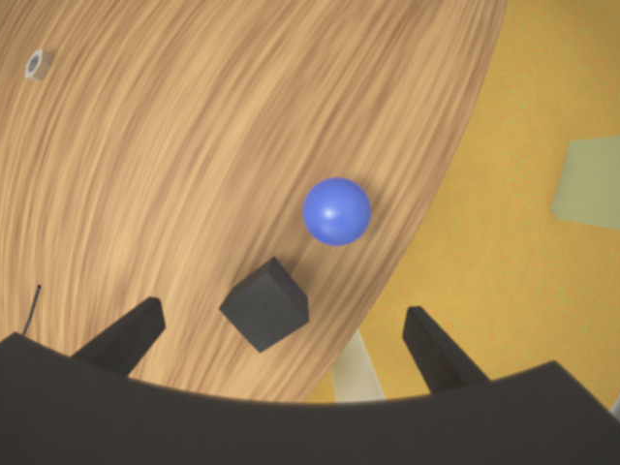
Determine how far the end effector tips are from the cube.

18 mm

Determine how far the end effector tips are from the nut.

274 mm

Determine how far the end effector tips are from the ball.

53 mm

Determine how far the end effector tips are from pixel (x=60, y=70).

256 mm

Determine how far the end effector tips are from pixel (x=309, y=19).

170 mm

Determine how far the end effector tips are from pixel (x=20, y=240).

253 mm

